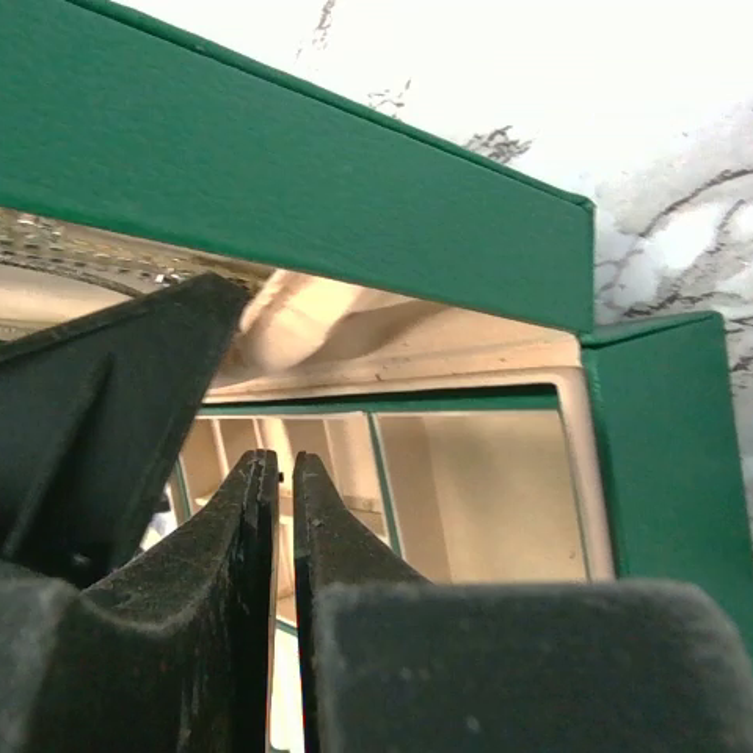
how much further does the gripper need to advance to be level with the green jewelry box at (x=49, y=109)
0.8 cm.
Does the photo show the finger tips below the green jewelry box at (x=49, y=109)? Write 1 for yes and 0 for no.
1.
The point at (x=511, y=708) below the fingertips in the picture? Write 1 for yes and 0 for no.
1.
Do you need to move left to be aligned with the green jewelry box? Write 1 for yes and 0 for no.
1
